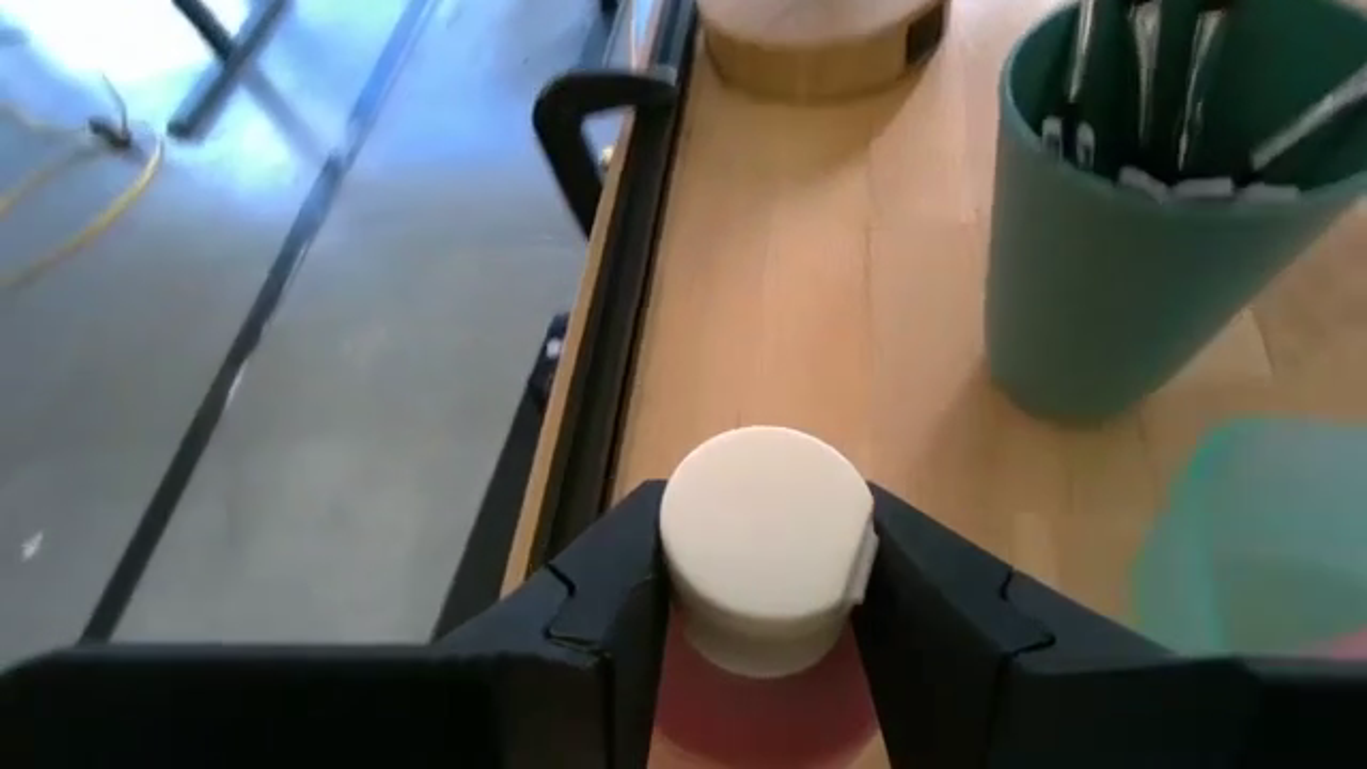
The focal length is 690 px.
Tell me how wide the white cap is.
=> The physical width of the white cap comes out to 2.5 centimetres.
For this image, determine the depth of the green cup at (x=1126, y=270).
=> The distance between the lens and the green cup at (x=1126, y=270) is 16.8 centimetres.
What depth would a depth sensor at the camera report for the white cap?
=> The camera's distance to the white cap comes out to 8.4 centimetres.
